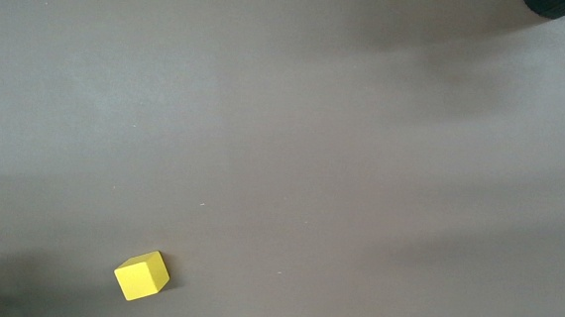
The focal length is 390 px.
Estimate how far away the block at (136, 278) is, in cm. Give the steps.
Physical span ≈ 6.5 cm
Edges: (120, 285), (165, 266)
Apparent span = √((165 − 120)² + (285 − 266)²) = 49 px
Distance from the camera = focal length × physical span ÷ apparent span = 390 × 6.5 ÷ 49 = 51.7 cm
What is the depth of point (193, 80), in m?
0.518
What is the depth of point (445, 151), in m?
0.528
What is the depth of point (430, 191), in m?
0.541
